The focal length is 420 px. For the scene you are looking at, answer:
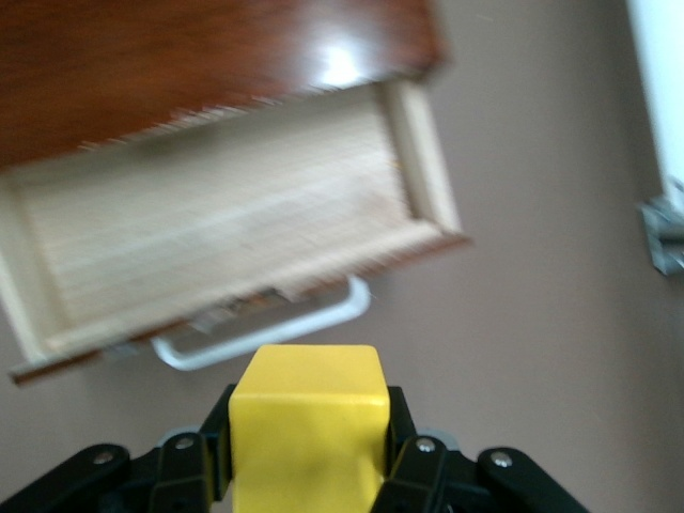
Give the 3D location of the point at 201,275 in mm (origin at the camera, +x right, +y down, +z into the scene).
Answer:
(-120, 14, 346)

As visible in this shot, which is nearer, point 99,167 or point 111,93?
point 111,93

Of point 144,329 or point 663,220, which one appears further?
point 663,220

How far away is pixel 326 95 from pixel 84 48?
0.577 ft

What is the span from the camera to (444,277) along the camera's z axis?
0.504m

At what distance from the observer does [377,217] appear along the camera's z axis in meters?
0.367

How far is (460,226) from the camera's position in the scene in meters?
0.504

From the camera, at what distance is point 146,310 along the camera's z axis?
32.4cm

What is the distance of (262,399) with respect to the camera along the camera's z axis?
0.128 meters

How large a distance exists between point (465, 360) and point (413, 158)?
0.929 feet

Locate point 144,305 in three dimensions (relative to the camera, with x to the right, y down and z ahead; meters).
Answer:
(-0.164, 0.039, 0.338)

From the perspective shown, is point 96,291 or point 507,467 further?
point 96,291

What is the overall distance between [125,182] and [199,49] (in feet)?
0.445

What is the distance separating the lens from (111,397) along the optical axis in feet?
1.493

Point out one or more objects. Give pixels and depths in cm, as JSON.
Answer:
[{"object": "block", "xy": [310, 421], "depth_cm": 12.8}, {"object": "open drawer", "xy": [215, 241], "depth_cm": 34.5}]

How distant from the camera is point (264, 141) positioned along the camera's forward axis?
0.346 metres

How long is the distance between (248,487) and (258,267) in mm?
236

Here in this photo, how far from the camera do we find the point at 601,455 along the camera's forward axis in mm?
546
